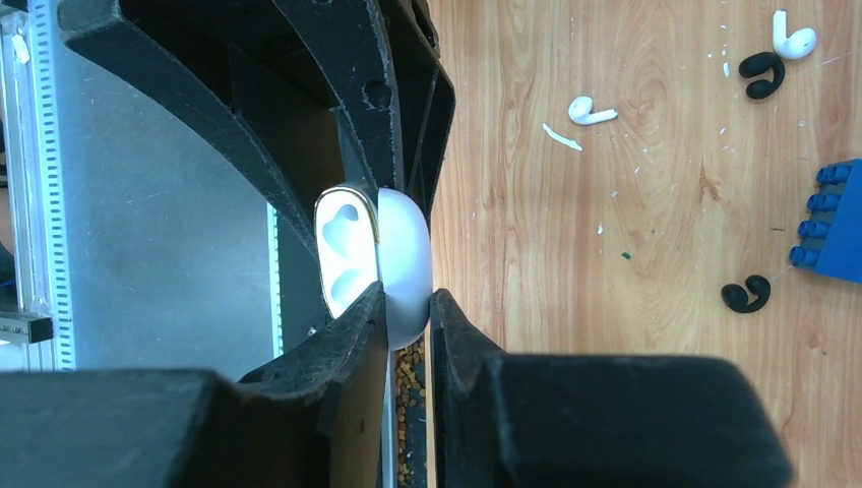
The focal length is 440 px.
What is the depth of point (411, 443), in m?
0.399
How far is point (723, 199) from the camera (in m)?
0.279
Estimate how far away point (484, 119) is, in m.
0.336
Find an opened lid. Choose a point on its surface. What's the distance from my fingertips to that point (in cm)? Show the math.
Where the fingertips would meet: at (409, 294), depth ~ 14.9 cm
Opened lid: at (405, 264), depth ~ 14.5 cm
Forward = object depth - fingertip depth = 14.5 - 14.9 = -0.4 cm
Right of the fingertips ~ -0.1 cm
Down from the fingertips ~ -1.0 cm
Distance = sqrt(forward**2 + right**2 + down**2) = sqrt((-0.4)**2 + (-0.1)**2 + (-1.0)**2) = 1.1 cm
